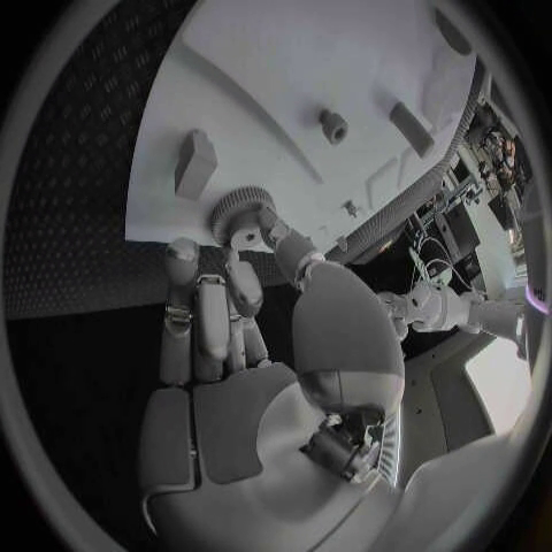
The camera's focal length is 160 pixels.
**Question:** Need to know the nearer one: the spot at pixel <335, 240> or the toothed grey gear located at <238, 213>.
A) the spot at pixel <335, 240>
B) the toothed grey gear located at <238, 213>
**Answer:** B) the toothed grey gear located at <238, 213>

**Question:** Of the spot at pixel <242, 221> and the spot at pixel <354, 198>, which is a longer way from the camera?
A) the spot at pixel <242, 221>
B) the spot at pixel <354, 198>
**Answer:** B) the spot at pixel <354, 198>

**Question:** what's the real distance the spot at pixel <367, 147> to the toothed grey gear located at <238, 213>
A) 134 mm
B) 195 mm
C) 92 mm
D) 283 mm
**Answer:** A) 134 mm

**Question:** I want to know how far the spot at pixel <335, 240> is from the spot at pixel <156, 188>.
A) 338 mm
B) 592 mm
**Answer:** A) 338 mm

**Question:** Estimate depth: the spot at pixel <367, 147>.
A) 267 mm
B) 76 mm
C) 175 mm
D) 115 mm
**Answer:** D) 115 mm

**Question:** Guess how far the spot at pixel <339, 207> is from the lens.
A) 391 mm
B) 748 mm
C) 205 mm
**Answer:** C) 205 mm

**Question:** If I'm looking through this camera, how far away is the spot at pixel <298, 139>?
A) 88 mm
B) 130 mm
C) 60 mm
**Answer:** A) 88 mm

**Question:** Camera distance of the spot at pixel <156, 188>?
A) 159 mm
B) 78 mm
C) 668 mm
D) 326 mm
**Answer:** B) 78 mm

